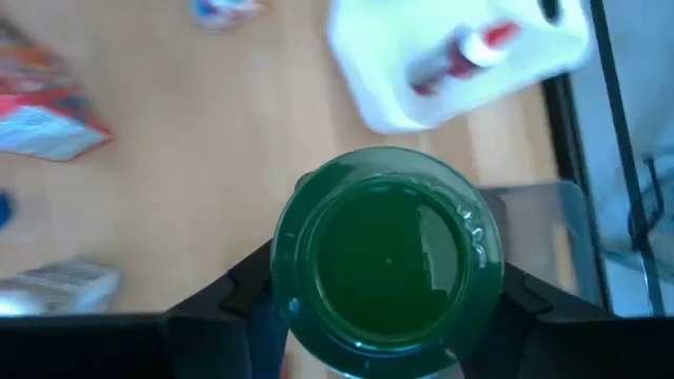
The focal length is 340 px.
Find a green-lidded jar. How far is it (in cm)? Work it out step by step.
Pixel: (387, 258)
Edge pixels: (272, 262), (502, 262)
Span in pixels = 502 - 272 = 230 px
Actual span ≈ 4.4 cm
Depth = focal length · actual span / span in pixels = 340 · 4.4 / 230 = 6.5 cm
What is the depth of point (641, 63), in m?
1.528
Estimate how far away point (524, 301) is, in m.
0.063
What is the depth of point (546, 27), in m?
0.316
